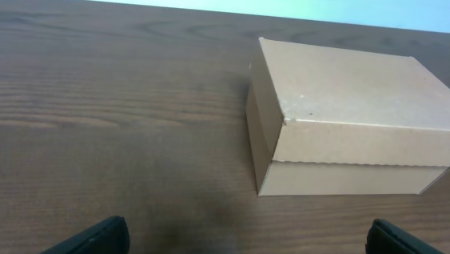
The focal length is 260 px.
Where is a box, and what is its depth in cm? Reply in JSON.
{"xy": [362, 128], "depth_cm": 19.6}
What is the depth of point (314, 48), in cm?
27.9
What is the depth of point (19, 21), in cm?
41.2
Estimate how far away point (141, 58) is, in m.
0.394
